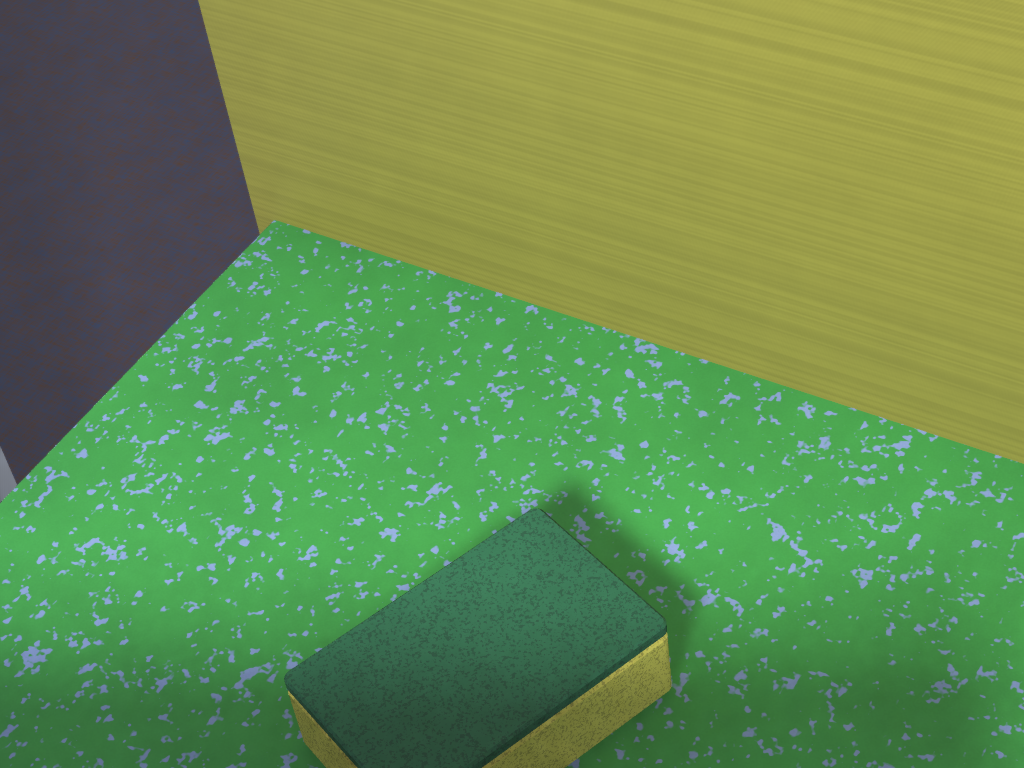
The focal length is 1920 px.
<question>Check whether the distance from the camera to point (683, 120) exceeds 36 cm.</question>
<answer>yes</answer>
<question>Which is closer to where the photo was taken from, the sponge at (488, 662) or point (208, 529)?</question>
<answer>The nearer one is the sponge at (488, 662).</answer>
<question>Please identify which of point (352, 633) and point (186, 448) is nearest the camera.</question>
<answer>Point (352, 633), it seems.</answer>
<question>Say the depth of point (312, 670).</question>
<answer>About 66.2 cm.</answer>
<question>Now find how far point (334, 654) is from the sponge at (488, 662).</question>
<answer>That's roughly 5.4 cm.</answer>
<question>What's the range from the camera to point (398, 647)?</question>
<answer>I'd say 66.5 cm.</answer>
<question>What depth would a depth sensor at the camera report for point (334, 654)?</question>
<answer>Around 66.6 cm.</answer>
